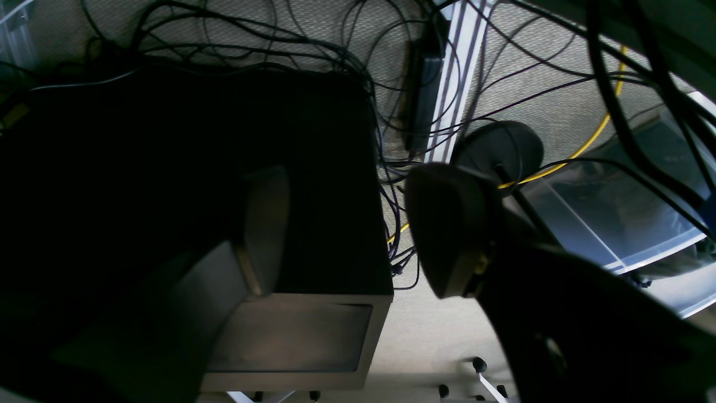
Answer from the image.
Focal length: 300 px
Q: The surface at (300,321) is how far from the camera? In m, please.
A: 0.254
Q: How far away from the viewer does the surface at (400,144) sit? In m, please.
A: 0.656
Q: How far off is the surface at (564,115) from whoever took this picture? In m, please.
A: 0.649
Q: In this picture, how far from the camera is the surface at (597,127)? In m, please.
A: 0.666
